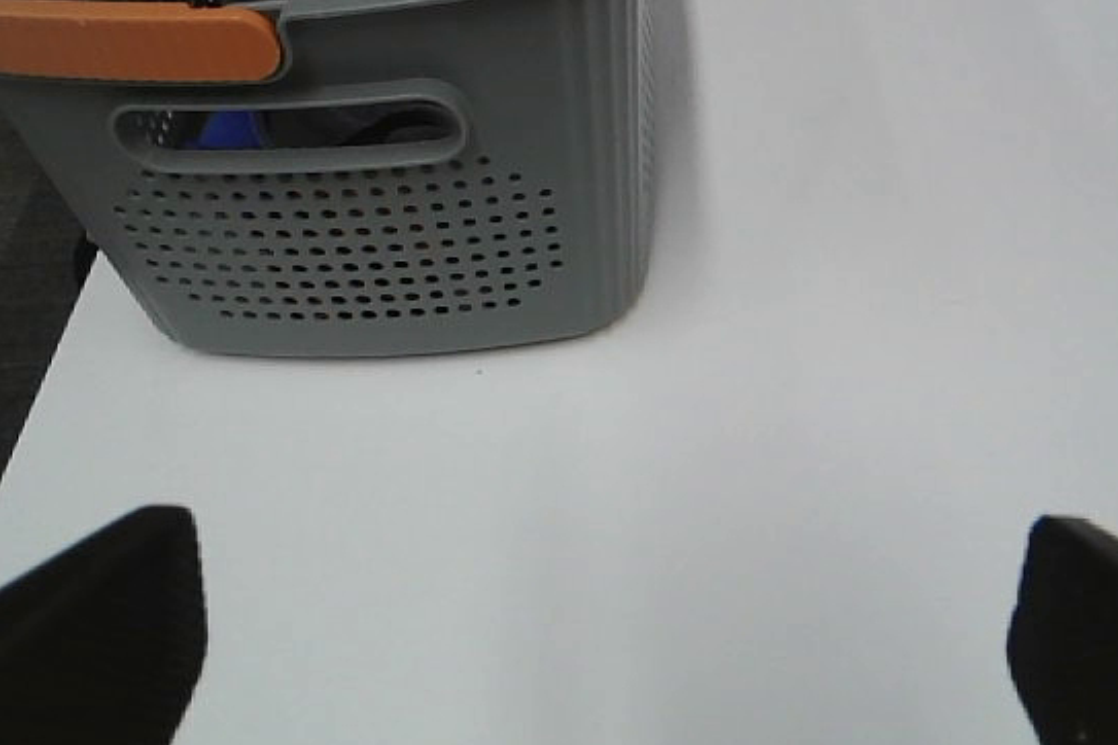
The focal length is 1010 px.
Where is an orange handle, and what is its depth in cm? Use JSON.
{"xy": [128, 40], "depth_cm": 31.6}
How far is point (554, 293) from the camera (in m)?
0.43
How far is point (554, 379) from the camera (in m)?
0.45
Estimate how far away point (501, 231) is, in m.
0.40
